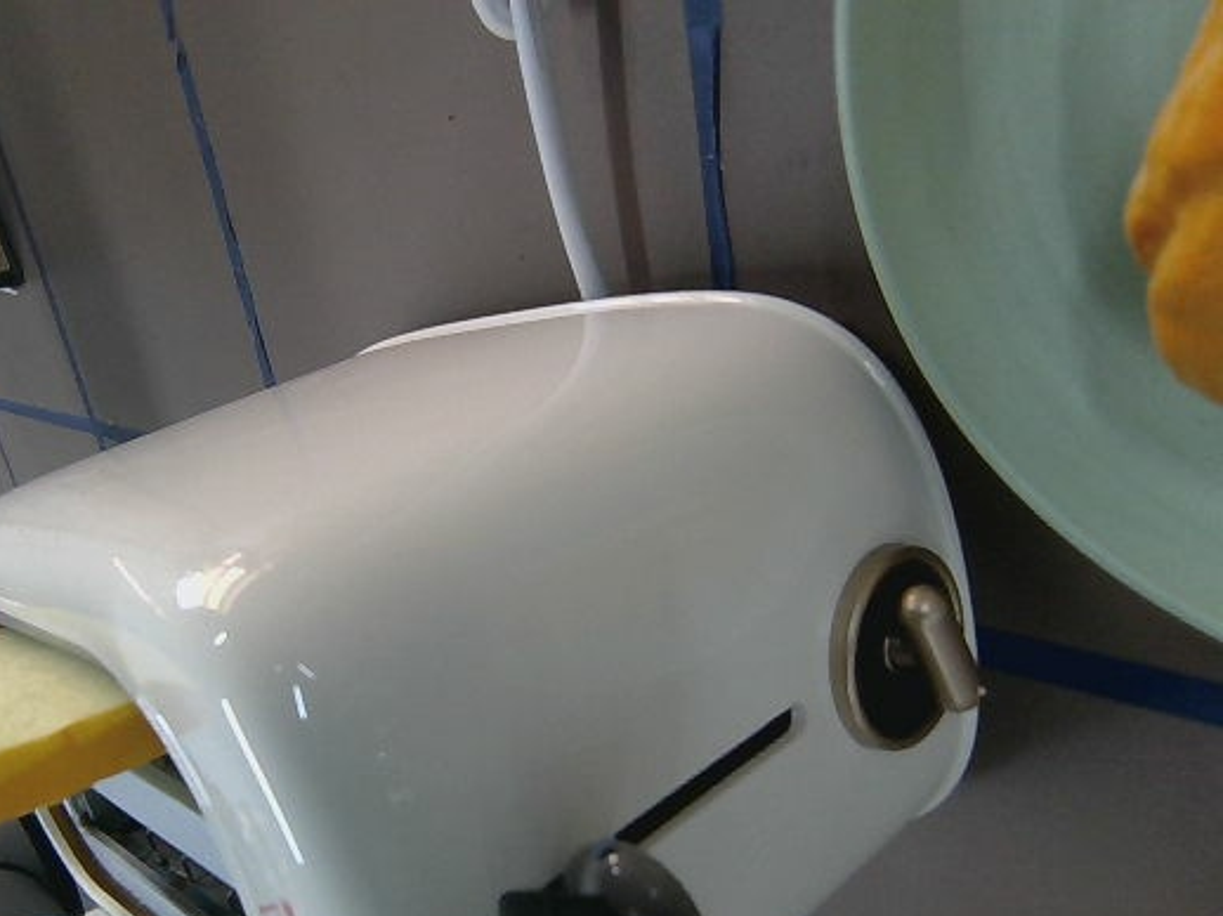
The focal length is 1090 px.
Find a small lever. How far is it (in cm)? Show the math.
Pixel: (926, 614)
Opposite edges: (913, 586), (969, 708)
Apparent size = √((969 − 913)² + (708 − 586)²) = 134 px
Actual size ≈ 2.6 cm
Distance from the camera = focal length × actual size ÷ apparent size = 1090 × 2.6 ÷ 134 = 21.1 cm
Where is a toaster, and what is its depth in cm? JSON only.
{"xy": [501, 596], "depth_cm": 17.0}
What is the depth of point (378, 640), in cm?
16.2
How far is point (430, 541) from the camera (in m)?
0.173
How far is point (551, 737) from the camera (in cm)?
16.9
